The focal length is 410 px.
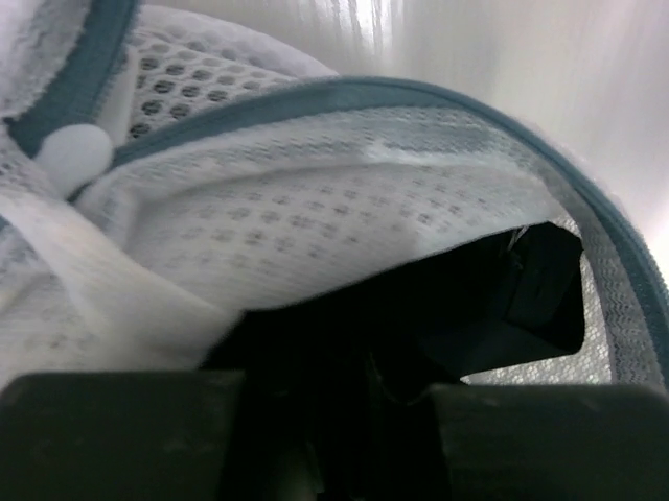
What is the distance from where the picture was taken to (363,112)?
0.091 meters

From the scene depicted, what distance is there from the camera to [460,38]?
0.117 metres

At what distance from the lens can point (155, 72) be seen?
102 millimetres

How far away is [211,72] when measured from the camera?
106 millimetres

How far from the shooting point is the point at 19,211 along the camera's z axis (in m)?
0.076

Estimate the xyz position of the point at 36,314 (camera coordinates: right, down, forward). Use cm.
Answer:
(-6.2, 1.3, 8.2)

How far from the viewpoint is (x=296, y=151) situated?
89 millimetres

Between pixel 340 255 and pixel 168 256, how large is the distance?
0.118ft

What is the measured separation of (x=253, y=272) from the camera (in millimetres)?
86

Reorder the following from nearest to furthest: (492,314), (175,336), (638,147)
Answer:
(175,336), (492,314), (638,147)

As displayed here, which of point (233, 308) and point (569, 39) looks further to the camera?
point (569, 39)

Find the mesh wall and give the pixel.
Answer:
(315, 209)

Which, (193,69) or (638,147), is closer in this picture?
(193,69)

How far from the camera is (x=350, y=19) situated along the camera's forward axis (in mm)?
107

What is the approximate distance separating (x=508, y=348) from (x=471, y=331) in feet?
0.048

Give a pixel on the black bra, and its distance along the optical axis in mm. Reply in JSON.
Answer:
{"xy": [470, 303], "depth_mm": 115}

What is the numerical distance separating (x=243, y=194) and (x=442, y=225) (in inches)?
1.79

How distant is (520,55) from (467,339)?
88mm

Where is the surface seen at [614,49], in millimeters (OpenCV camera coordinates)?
(90, -66, 132)
